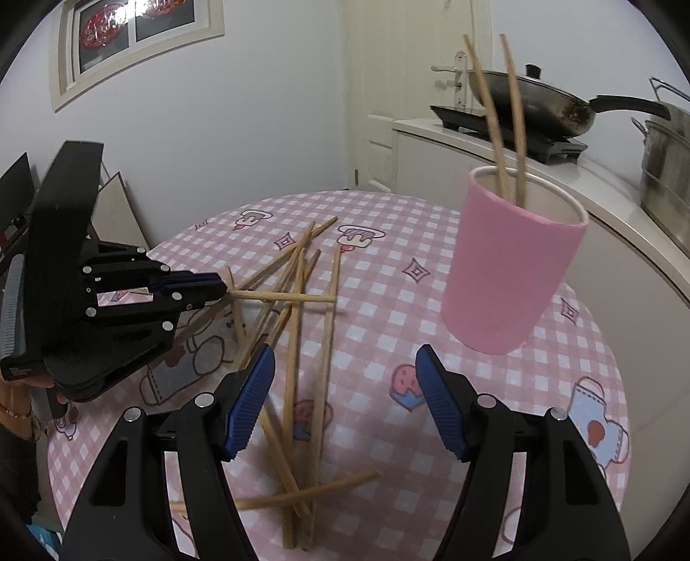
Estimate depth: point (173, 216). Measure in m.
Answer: 1.292 m
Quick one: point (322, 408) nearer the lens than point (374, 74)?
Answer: Yes
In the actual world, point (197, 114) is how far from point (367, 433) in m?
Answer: 1.526 m
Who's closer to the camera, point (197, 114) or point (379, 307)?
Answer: Point (379, 307)
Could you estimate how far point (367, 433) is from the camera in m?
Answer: 0.136 m
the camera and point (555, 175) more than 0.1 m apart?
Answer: Yes
